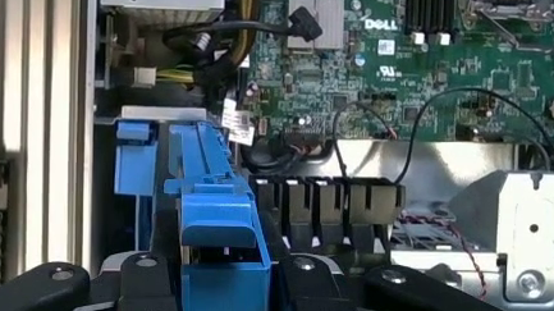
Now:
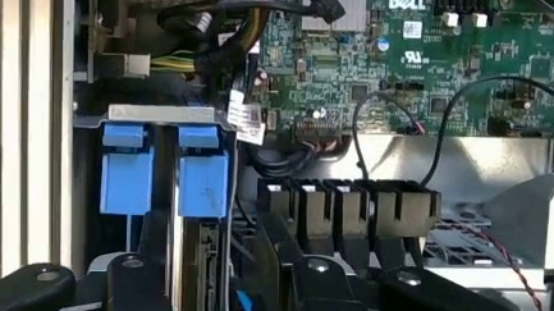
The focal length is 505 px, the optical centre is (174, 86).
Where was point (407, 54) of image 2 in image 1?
[382, 68]
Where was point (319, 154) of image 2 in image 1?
[305, 156]
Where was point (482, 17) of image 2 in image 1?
[446, 36]
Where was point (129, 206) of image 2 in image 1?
[138, 188]
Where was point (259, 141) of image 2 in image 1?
[248, 142]
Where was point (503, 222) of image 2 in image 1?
[465, 215]
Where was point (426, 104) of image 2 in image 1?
[400, 112]
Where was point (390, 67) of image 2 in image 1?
[367, 80]
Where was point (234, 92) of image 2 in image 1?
[227, 100]
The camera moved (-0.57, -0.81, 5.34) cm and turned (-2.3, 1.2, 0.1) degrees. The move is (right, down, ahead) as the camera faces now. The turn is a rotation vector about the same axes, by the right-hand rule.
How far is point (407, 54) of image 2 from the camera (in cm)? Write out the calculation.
Same point in image 1: (382, 68)
Lens distortion: small
Without the rotation = (382, 68) rotated by (2.3, -1.2, -0.1) degrees = (370, 48)
Parallax in x = 370 − 407 = -37 px
Pixels from centre = 370 − 174 = 196 px
Depth = (focal length × move right − pixels from centre × move ahead) ÷ parallax = (505 × (-0.57) − 196 × 5.34) ÷ (-37) = (-287.85 − 1046.64) ÷ (-37) = -1334.49 ÷ (-37) = 36.1 cm
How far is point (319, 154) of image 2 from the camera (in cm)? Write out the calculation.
Same point in image 1: (305, 156)
Lens distortion: small
Without the rotation = (305, 156) rotated by (2.3, -1.2, -0.1) degrees = (293, 135)
Parallax in x = 293 − 319 = -26 px
Pixels from centre = 293 − 174 = 119 px
Depth = (focal length × move right − pixels from centre × move ahead) ÷ parallax = (505 × (-0.57) − 119 × 5.34) ÷ (-26) = (-287.85 − 635.46) ÷ (-26) = -923.31 ÷ (-26) = 35.5 cm
